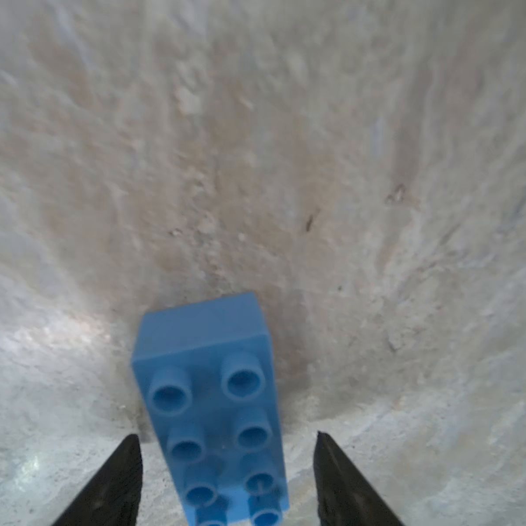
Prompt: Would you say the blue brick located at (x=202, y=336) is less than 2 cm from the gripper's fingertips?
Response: Nope.

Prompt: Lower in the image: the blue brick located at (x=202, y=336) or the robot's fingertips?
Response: The robot's fingertips.

